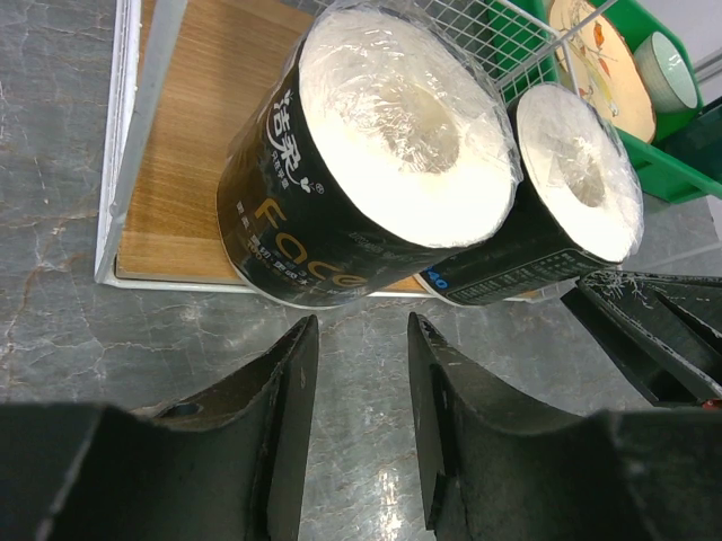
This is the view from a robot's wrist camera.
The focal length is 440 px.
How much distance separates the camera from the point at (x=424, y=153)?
16.0 cm
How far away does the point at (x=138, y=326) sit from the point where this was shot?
20.0 cm
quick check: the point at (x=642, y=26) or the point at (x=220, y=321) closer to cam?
the point at (x=220, y=321)
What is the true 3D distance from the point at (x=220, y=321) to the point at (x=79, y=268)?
6.6 cm
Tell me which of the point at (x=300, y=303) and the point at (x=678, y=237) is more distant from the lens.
the point at (x=678, y=237)
